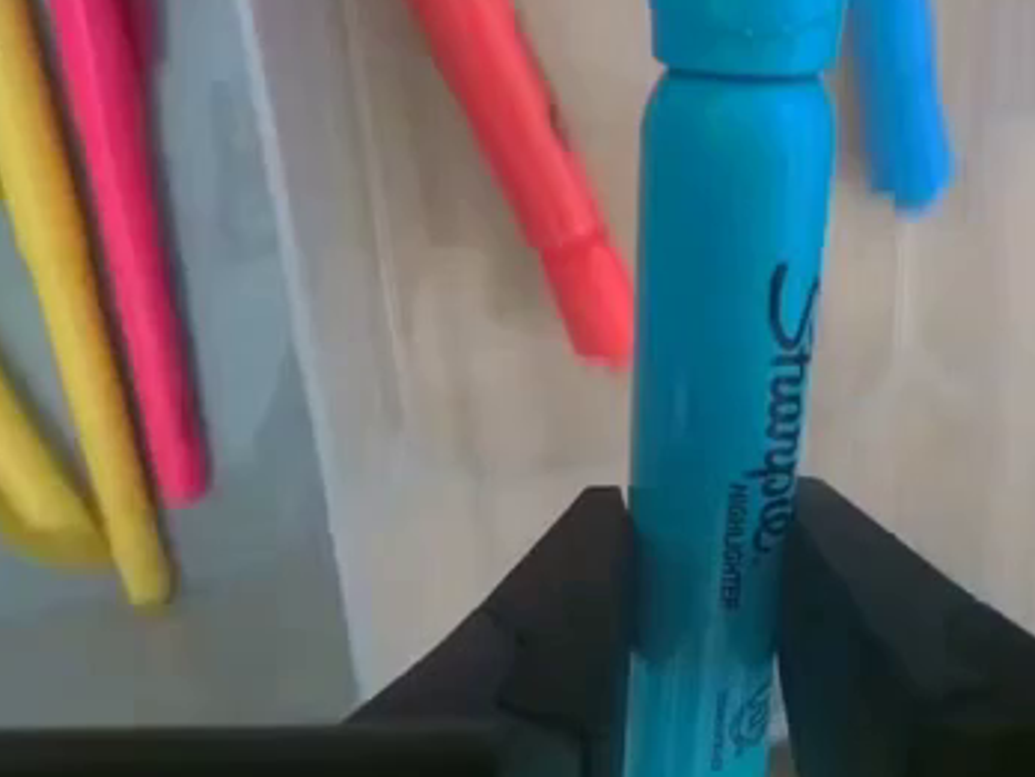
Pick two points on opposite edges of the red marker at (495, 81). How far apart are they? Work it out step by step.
Actual size ≈ 1.6 cm
Edges: (459, 99), (534, 63)
Size in the image = √((534 − 459)² + (99 − 63)²) = 83 px
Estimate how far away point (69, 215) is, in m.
0.177
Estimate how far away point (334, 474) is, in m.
0.212
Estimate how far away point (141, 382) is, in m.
0.189
